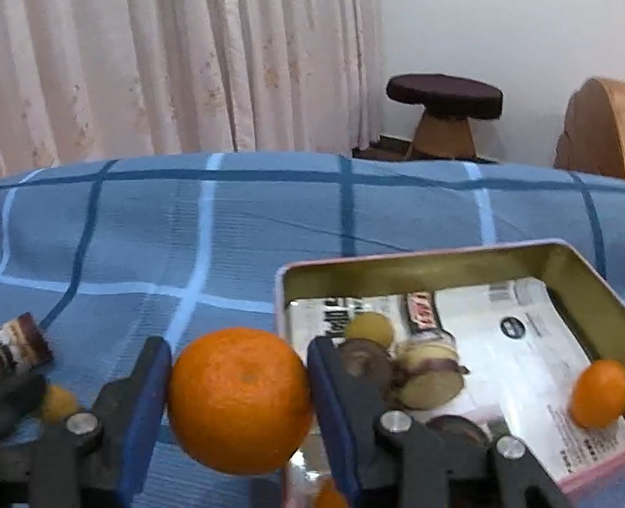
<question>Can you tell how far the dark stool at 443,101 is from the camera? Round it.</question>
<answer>1.75 m</answer>
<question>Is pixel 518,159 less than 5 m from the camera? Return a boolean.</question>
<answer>True</answer>
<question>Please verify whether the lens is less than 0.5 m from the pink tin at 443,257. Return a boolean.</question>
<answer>True</answer>
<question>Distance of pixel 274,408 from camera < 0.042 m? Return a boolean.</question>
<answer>False</answer>
